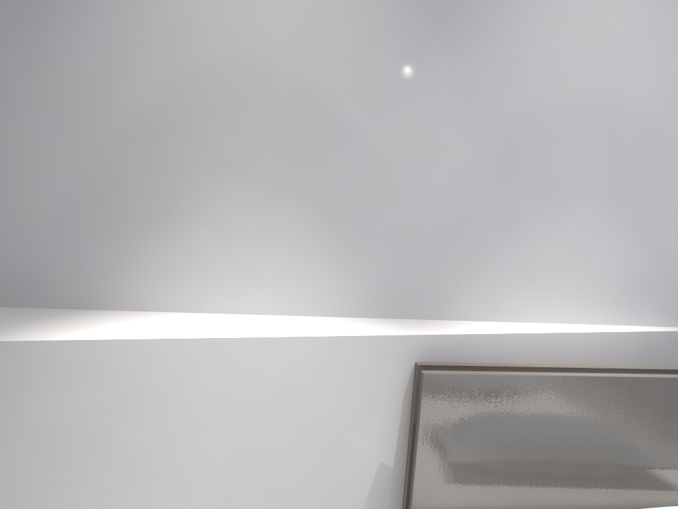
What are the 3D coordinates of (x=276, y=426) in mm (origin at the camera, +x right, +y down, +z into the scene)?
(-165, 454, 1552)

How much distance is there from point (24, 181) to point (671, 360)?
6.41 ft

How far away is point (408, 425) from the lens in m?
1.65

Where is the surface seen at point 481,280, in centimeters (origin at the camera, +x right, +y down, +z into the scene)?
(42, 8, 174)

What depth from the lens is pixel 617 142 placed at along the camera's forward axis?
171 centimetres

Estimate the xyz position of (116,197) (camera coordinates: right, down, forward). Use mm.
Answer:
(-590, -150, 1554)

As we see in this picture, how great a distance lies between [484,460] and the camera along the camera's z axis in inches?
63.0

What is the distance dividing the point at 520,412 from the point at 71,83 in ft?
4.77

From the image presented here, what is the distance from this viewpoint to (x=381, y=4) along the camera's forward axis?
1.55 m

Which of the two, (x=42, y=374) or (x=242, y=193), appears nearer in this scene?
(x=42, y=374)

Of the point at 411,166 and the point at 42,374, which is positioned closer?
the point at 42,374

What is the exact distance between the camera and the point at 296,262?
165cm

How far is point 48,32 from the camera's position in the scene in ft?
4.76

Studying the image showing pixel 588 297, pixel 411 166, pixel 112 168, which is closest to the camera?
pixel 112 168

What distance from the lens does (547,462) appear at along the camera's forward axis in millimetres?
1629

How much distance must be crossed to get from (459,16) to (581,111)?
1.46 ft

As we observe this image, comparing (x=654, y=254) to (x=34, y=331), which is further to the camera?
(x=654, y=254)

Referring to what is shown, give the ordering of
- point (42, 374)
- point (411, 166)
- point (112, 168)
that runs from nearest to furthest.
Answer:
1. point (42, 374)
2. point (112, 168)
3. point (411, 166)

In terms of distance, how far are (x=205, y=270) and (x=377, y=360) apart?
1.75ft

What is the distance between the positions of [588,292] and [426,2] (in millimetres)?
979

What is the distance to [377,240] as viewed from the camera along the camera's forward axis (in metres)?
1.67

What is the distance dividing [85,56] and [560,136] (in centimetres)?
130

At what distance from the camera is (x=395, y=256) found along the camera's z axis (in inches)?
66.6
